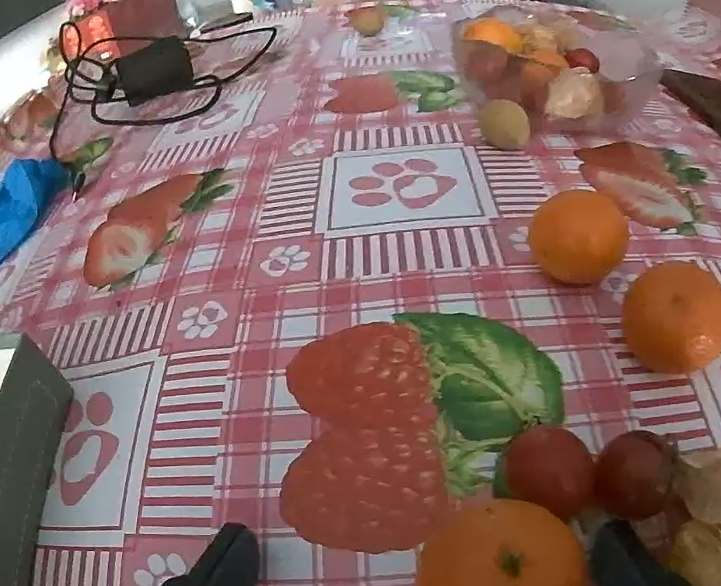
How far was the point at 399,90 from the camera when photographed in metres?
0.300

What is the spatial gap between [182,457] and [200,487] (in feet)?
0.041

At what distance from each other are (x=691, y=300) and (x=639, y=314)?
0.017 meters

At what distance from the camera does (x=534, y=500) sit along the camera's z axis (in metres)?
0.099

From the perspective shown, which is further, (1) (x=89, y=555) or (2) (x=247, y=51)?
(2) (x=247, y=51)

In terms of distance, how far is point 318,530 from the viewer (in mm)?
113

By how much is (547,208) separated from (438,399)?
7.6 cm

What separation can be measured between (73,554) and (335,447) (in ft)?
0.308

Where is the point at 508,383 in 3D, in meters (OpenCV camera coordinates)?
(0.044, 0.026, 0.136)

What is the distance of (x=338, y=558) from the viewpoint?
4.21 inches

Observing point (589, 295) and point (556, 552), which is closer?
point (556, 552)

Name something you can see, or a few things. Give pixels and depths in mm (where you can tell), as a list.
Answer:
- small green fruit [506,124]: 223 mm
- blue cloth [8,221]

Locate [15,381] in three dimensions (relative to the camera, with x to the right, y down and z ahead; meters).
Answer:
(-0.117, 0.021, 0.128)

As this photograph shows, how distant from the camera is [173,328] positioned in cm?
17.3

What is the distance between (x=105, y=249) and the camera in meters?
0.222

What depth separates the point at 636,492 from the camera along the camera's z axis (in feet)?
0.294

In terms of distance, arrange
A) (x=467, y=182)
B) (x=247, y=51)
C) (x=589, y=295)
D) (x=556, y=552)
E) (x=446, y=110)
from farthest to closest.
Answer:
(x=247, y=51) → (x=446, y=110) → (x=467, y=182) → (x=589, y=295) → (x=556, y=552)

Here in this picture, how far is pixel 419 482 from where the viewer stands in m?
0.119
